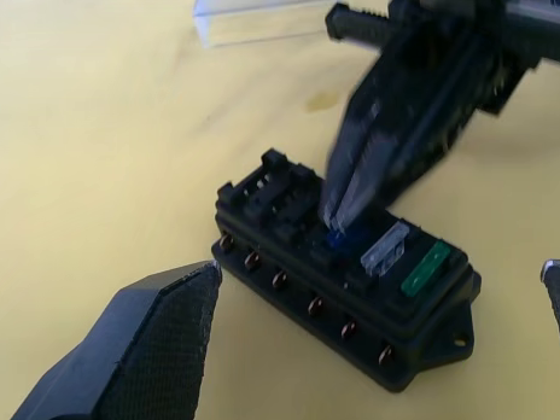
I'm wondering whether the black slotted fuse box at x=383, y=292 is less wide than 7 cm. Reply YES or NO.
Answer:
YES.
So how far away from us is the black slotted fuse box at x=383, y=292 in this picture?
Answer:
About 14.8 cm.
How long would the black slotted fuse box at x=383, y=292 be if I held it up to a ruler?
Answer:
About 10.4 cm.
